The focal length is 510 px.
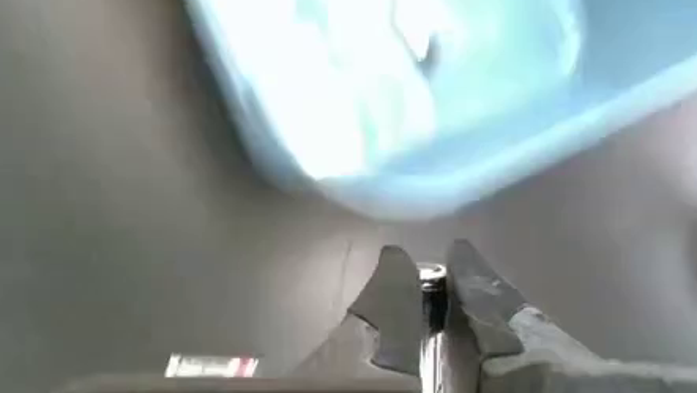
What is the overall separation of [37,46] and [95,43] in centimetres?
2.6

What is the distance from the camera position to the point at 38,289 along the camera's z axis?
0.237 metres

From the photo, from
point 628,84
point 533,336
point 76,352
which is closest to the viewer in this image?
point 533,336

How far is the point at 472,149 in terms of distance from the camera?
0.310m

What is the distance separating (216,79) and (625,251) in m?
0.296

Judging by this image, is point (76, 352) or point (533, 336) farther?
point (76, 352)

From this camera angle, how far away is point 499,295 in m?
0.080

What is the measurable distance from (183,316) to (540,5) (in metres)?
0.294

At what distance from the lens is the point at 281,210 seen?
0.916 feet

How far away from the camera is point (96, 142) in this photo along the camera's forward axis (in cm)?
25.2

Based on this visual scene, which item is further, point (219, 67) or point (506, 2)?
point (506, 2)

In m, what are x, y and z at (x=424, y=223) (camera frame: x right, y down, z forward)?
(0.046, 0.016, 0.306)

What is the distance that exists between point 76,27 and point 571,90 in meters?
0.294

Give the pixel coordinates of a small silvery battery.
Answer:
(432, 278)

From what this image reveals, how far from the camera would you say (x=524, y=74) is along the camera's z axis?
0.328 meters

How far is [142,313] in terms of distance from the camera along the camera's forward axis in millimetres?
251

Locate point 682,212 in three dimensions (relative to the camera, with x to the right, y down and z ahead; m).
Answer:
(0.251, 0.012, 0.377)

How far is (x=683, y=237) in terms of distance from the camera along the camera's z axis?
1.230 ft
